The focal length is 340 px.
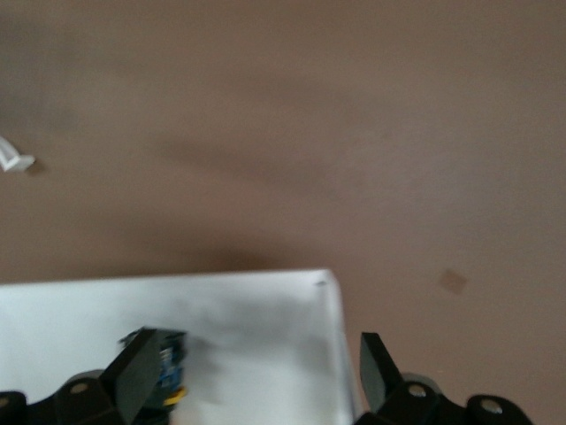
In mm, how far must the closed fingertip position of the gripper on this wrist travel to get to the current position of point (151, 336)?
51

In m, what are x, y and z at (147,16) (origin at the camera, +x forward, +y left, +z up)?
(0.440, 0.179, 0.256)

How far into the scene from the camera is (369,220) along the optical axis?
1.407ft

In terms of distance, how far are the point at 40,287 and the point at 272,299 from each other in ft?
0.55

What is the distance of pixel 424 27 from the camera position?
16.26 inches

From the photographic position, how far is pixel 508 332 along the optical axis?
1.384 ft

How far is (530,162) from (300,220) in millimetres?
287

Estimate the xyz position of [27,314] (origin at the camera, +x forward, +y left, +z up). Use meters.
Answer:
(0.245, 0.186, -0.073)

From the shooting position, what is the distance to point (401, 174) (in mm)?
423

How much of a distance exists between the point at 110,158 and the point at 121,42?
0.15 m

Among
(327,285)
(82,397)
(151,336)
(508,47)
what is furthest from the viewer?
(508,47)

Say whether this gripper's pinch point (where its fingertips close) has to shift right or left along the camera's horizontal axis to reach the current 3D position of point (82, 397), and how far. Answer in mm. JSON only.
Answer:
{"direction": "left", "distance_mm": 49}

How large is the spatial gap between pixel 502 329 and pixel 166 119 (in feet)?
1.65

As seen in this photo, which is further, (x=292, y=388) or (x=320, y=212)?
(x=320, y=212)

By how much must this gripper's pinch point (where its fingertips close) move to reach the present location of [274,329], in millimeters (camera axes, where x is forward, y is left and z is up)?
(66, -4, -18)

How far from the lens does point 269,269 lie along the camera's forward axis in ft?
1.45

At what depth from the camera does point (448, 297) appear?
1.397 feet

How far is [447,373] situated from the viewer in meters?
0.43

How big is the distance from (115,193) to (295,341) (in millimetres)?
342

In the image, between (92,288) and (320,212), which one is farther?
(320,212)

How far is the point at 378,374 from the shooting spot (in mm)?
117

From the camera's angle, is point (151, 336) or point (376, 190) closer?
point (151, 336)

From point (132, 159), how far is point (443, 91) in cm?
40.4

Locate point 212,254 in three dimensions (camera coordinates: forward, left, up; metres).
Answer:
(0.447, 0.095, -0.053)

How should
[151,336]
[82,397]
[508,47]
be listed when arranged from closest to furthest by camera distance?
[82,397]
[151,336]
[508,47]

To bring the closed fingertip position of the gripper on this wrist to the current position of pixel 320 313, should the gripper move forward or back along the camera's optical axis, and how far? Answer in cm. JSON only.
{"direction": "forward", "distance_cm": 6.3}

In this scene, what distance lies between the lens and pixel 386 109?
0.42m
